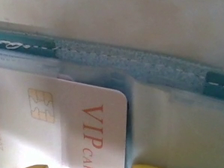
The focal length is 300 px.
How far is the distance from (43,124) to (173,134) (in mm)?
42

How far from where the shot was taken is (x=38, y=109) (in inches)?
3.71

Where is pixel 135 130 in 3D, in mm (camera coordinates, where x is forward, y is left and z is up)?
(86, -7, -13)

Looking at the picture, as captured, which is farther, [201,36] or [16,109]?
[16,109]

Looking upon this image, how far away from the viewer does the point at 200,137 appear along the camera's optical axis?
8.0 cm

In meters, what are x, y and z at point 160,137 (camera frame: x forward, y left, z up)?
(0.084, -0.013, -0.015)

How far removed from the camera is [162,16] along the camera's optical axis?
0.238 feet

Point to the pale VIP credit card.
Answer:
(60,109)

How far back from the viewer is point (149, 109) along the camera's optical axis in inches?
3.21

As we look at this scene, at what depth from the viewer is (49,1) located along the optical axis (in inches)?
3.20

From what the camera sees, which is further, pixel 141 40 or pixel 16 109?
pixel 16 109

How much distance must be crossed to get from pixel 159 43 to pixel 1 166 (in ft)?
0.263

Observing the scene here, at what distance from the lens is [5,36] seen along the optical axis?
8.9 cm

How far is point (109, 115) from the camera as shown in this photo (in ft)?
0.282

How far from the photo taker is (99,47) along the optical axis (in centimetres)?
8.1

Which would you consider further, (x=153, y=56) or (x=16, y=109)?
(x=16, y=109)

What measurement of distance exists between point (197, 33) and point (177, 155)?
3.5 cm
